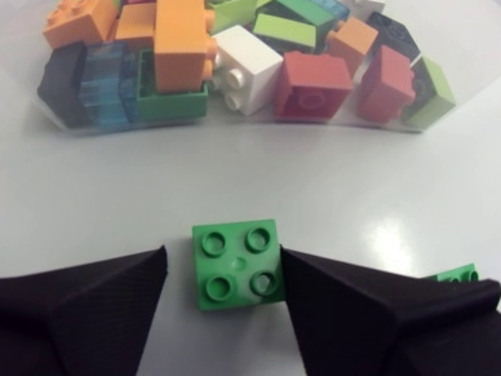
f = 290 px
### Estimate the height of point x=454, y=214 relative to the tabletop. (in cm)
0.0

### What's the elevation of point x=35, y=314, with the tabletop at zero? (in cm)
7.9

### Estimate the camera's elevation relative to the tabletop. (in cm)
12.4

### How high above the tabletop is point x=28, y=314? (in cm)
8.0

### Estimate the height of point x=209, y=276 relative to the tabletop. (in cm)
1.9

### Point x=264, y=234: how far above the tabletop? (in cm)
1.8

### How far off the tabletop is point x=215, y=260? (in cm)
1.9

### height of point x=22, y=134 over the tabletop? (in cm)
0.0

